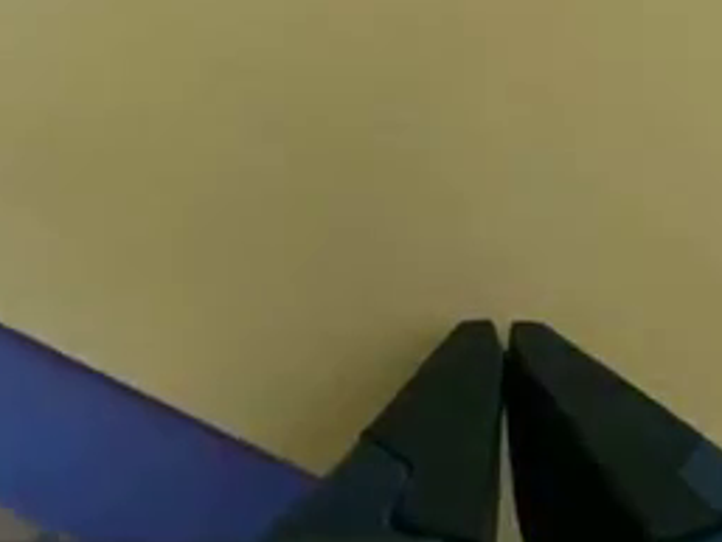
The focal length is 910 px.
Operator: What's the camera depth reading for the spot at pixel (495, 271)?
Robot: ~4.4 inches.
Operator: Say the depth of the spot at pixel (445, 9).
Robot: ~4.4 inches.
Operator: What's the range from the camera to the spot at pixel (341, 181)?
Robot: ~4.2 inches.
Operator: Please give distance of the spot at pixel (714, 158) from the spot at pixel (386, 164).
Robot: ~1.8 inches.
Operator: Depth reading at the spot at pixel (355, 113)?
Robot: ~4.3 inches.
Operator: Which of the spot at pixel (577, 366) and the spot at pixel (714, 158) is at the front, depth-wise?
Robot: The spot at pixel (577, 366).
